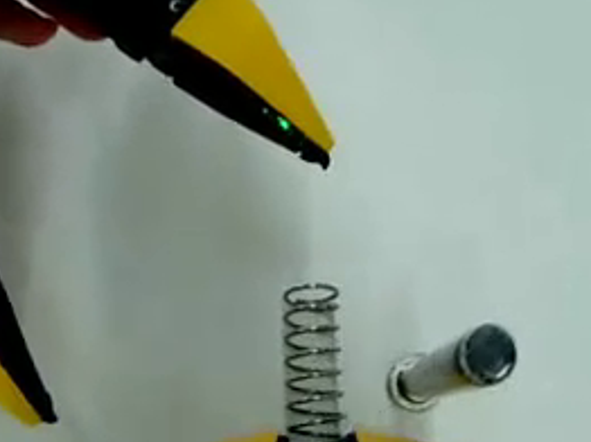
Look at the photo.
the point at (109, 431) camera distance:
12.2cm
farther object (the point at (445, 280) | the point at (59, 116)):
The point at (59, 116)
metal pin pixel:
(450, 366)
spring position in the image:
(314, 341)
